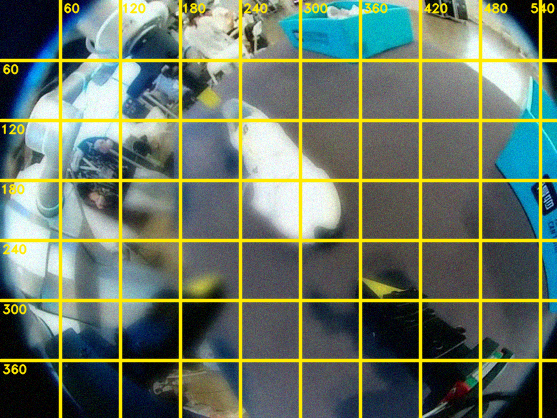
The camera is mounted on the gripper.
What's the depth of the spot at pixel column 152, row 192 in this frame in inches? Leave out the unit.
55.5
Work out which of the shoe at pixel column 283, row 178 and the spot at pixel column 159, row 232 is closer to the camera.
shoe at pixel column 283, row 178
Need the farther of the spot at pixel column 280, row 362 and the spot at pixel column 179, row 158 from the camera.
spot at pixel column 179, row 158
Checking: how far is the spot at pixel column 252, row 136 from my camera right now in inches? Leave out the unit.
9.7
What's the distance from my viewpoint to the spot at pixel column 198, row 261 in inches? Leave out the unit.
13.9
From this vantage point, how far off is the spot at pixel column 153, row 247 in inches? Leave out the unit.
77.2
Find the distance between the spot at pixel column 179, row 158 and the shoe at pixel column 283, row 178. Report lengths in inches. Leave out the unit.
21.4
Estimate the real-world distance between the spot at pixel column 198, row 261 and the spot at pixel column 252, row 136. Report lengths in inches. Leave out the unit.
11.1
